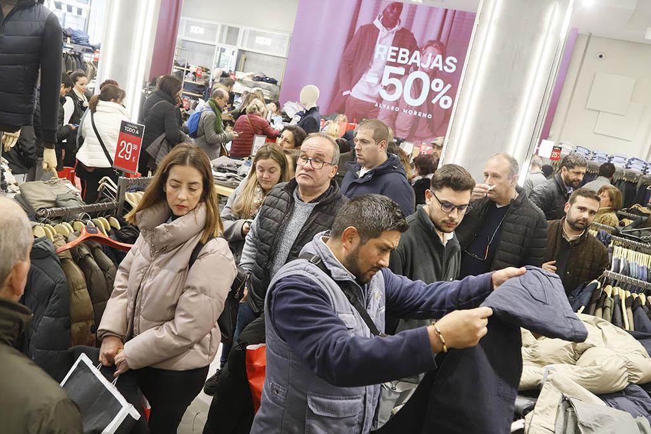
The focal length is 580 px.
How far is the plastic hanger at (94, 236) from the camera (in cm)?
297.7
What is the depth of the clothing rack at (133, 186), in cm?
353.7
